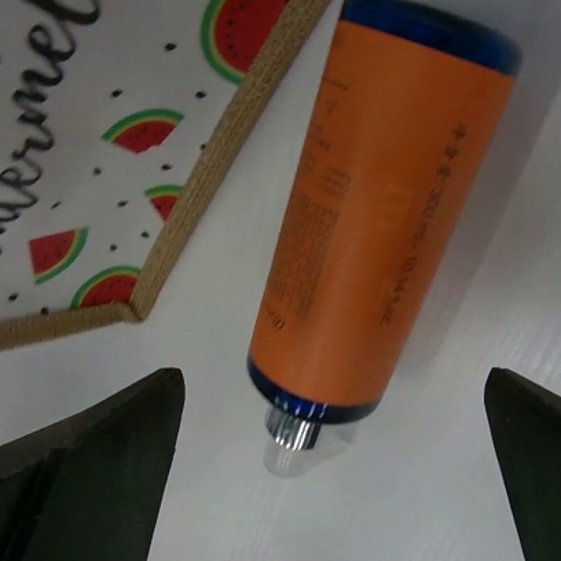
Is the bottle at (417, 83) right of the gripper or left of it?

right

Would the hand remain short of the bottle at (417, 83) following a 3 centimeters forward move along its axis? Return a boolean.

true

